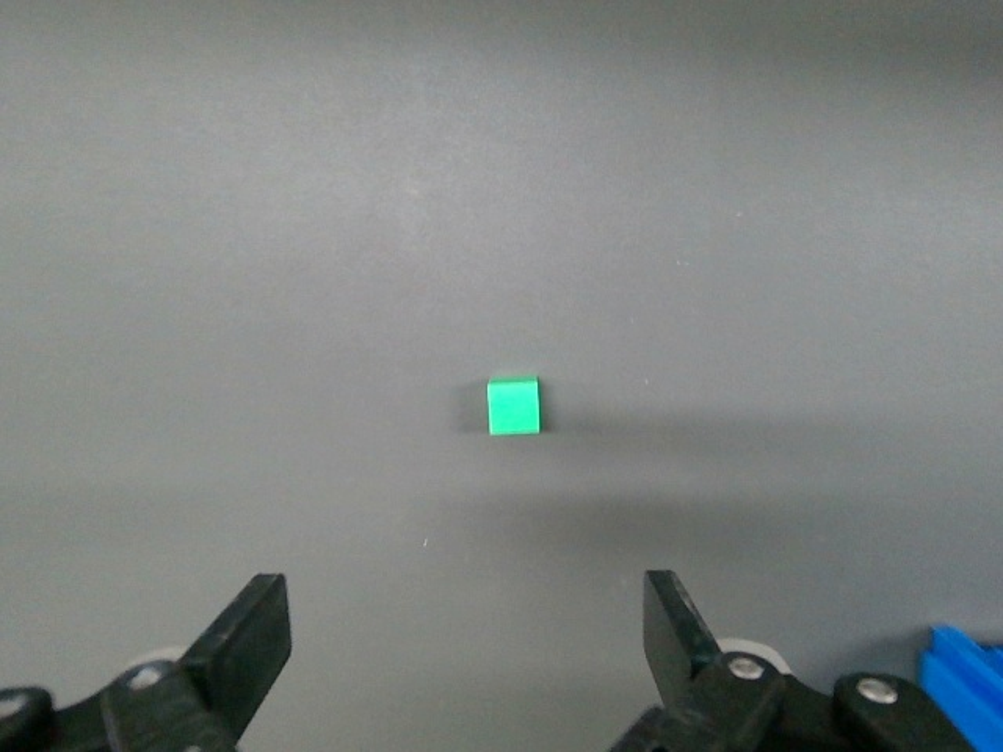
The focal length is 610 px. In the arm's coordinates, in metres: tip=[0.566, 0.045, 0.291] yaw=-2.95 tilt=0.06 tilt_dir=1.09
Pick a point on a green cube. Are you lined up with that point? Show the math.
Green cube: pixel (513, 398)
Where the gripper would land: (505, 420)
Offset right in the image ≈ 0.006 m
Offset up in the image ≈ 0.015 m
Image right, in the arm's axes = (cos(yaw), sin(yaw)) = (cos(-2.95), sin(-2.95)) = (-0.982, -0.190)
Image up, in the arm's axes = (-sin(yaw), cos(yaw)) = (0.190, -0.982)
Move = offset right × image right + offset up × image up = 0.006 × (-0.982, -0.190) + 0.015 × (0.190, -0.982) = (-0.003, -0.016) m
New position = tip + move = (0.566, 0.045) + (-0.003, -0.016) = (0.563, 0.029) m
Distance to move = √((-0.003)² + (-0.016)²) = 0.016 m
Lined up (within 0.02 m)? 0.016 < 0.02, so yes
